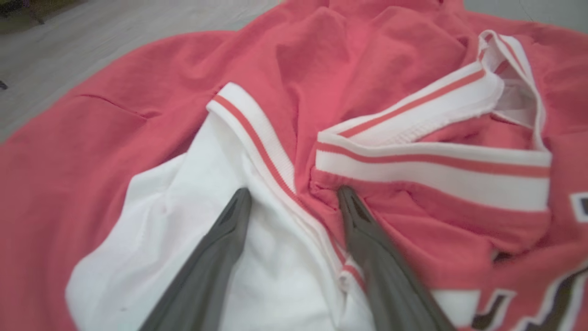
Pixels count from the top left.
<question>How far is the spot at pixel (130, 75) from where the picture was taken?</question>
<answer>14.5 centimetres</answer>
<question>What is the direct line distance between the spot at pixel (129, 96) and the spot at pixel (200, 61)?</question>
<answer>5.2 centimetres</answer>
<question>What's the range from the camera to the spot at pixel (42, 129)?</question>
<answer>11.8 centimetres</answer>
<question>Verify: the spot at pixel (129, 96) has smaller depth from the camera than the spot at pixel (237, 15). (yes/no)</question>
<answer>Yes</answer>
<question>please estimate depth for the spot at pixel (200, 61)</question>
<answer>15.8 centimetres</answer>
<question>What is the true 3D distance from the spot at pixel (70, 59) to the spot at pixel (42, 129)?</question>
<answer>110.5 centimetres</answer>
